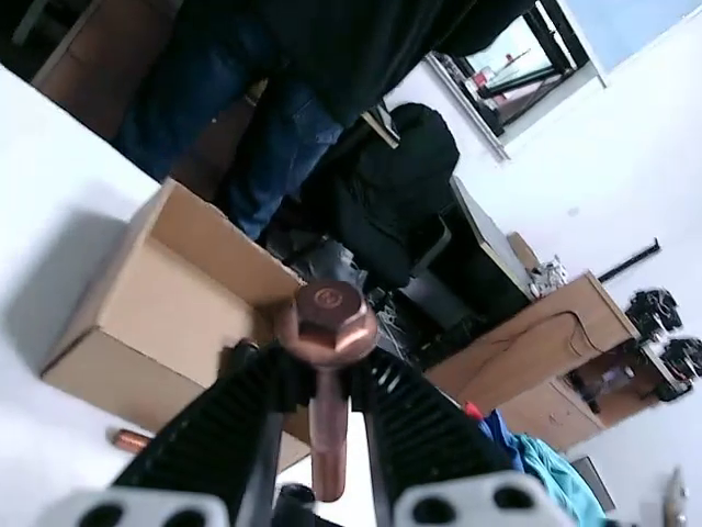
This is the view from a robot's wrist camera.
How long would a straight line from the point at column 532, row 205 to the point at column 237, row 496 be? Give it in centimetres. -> 249.5 centimetres
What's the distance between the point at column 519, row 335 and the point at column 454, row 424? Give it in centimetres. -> 195.8 centimetres
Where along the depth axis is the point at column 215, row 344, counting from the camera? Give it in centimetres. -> 36.5 centimetres
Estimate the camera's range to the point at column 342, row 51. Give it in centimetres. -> 86.1 centimetres
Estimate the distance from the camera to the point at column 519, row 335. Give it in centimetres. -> 193.2 centimetres
